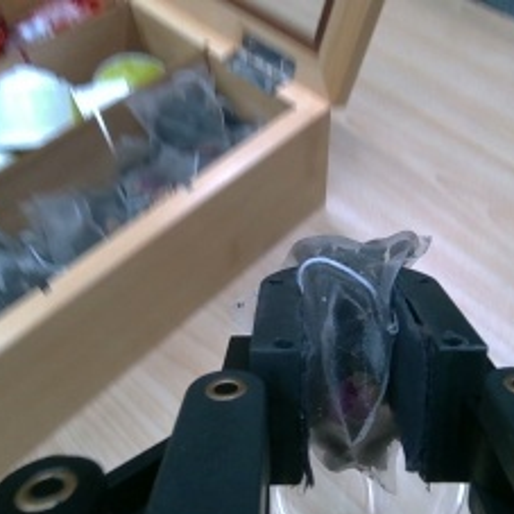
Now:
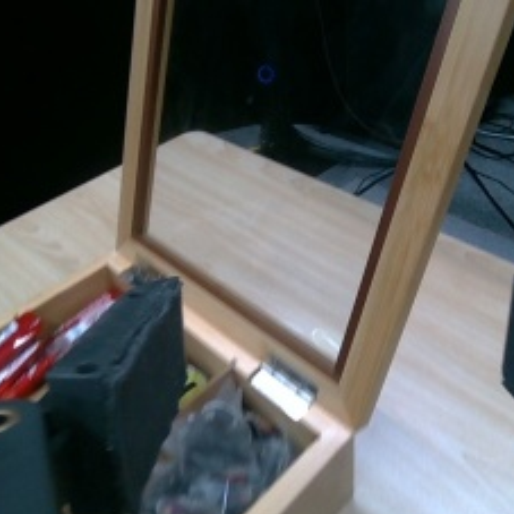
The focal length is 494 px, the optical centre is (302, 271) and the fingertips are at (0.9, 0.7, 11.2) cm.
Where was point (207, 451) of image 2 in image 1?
[177, 115]
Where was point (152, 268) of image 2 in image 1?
out of view
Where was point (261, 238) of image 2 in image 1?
out of view
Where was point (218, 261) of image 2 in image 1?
out of view
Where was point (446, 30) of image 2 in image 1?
out of view
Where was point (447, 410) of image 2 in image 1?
[424, 140]
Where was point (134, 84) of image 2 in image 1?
out of view
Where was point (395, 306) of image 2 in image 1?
out of view
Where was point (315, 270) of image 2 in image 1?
out of view
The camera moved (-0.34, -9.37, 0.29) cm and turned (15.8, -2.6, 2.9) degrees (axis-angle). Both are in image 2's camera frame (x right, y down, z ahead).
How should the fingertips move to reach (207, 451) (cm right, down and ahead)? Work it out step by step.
Same point in image 1: (177, 115)
Lens distortion: small
Without the rotation = (177, 115) rotated by (-15.8, 2.6, -2.9) degrees = (202, 262)
Shift in y = 262 − 451 = -189 px
Pixels from centre = 262 − 271 = -9 px
Depth = (focal length × move down − pixels from centre × move ahead) / shift = (494 × (-9.37) − (-9) × 0.29) / (-189) = (-4628.78 − (-2.61)) / (-189) = -4626.17 / (-189) = 24.5 cm
Right of the camera = (x − centre x) × depth / focal length = (207 − 302) × 24.5 / 494 = -4.7 cm
Down from the camera = (y − centre y) × depth / focal length = (451 − 271) × 24.5 / 494 = 8.9 cm
From the fingertips = (right, down, depth) − fingertips = (-4.7, 8.9, 24.5) − (0.9, 0.7, 11.2) = (-5.6, 8.2, 13.3) cm
Between the fingers? no
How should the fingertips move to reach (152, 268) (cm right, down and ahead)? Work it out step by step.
Same point in image 1: out of view, so can't triangulate
Depth by eye ≈ 33.7 cm
Right of the camera = (x − centre x) × depth / focal length = (152 − 302) × 33.7 / 494 = -10.2 cm
Down from the camera = (y − centre y) × depth / focal length = (268 − 271) × 33.7 / 494 = -0.2 cm
From the fingertips = (right, down, depth) − fingertips = (-10.2, -0.2, 33.7) − (0.9, 0.7, 11.2) = (-11.1, -0.9, 22.5) cm
Between the fingers? no
